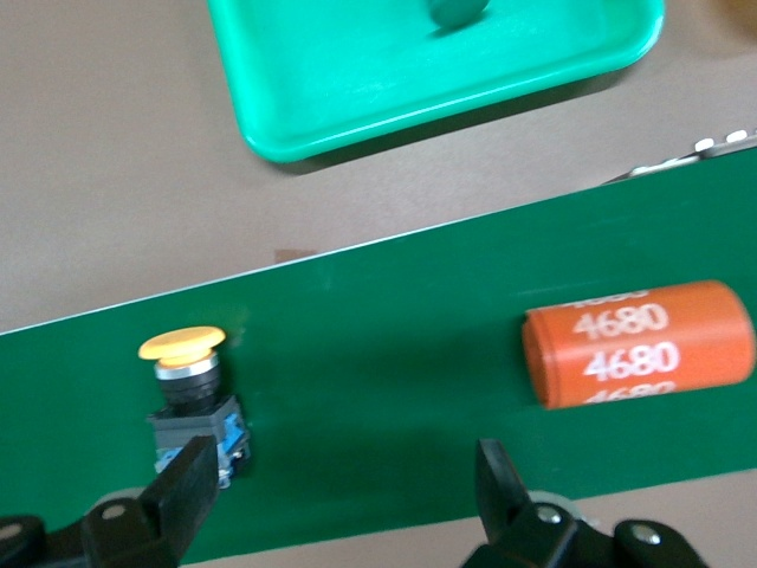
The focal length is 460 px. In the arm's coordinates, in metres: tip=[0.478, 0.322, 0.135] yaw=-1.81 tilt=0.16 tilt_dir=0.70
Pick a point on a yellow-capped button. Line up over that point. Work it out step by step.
Yellow-capped button: pixel (189, 391)
Spot straight below the gripper: (377, 398)
Gap right in the image ≈ -0.090 m
Gap up in the image ≈ 0.008 m
Image right, in the arm's axes = (cos(yaw), sin(yaw)) = (cos(-1.81), sin(-1.81)) = (-0.237, -0.972)
Image up, in the arm's axes = (-sin(yaw), cos(yaw)) = (0.972, -0.237)
Move = gap right * image right + gap up * image up = -0.090 * (-0.237, -0.972) + 0.008 * (0.972, -0.237) = (0.029, 0.086) m
Target = tip + move = (0.478, 0.322) + (0.029, 0.086) = (0.507, 0.408) m
Length of the move = sqrt(0.029^2 + 0.086^2) = 0.091 m
Already lined up (within 0.02 m)? 0.091 >= 0.02, so no
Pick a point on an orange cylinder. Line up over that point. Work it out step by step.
Orange cylinder: pixel (639, 343)
Spot straight below the gripper: (377, 398)
Gap right in the image ≈ 0.113 m
Gap up in the image ≈ 0.035 m
Image right, in the arm's axes = (cos(yaw), sin(yaw)) = (cos(-1.81), sin(-1.81)) = (-0.237, -0.972)
Image up, in the arm's axes = (-sin(yaw), cos(yaw)) = (0.972, -0.237)
Move = gap right * image right + gap up * image up = 0.113 * (-0.237, -0.972) + 0.035 * (0.972, -0.237) = (0.007, -0.118) m
Target = tip + move = (0.478, 0.322) + (0.007, -0.118) = (0.485, 0.204) m
Length of the move = sqrt(0.007^2 + (-0.118)^2) = 0.118 m
Already lined up (within 0.02 m)? 0.118 >= 0.02, so no
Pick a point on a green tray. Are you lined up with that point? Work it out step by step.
Green tray: pixel (355, 95)
Spot straight below the gripper: (377, 398)
Gap right in the image ≈ -0.019 m
Gap up in the image ≈ 0.181 m
Image right, in the arm's axes = (cos(yaw), sin(yaw)) = (cos(-1.81), sin(-1.81)) = (-0.237, -0.972)
Image up, in the arm's axes = (-sin(yaw), cos(yaw)) = (0.972, -0.237)
Move = gap right * image right + gap up * image up = -0.019 * (-0.237, -0.972) + 0.181 * (0.972, -0.237) = (0.180, -0.024) m
Target = tip + move = (0.478, 0.322) + (0.180, -0.024) = (0.658, 0.298) m
Length of the move = sqrt(0.180^2 + (-0.024)^2) = 0.182 m
Lined up (within 0.02 m)? 0.182 >= 0.02, so no
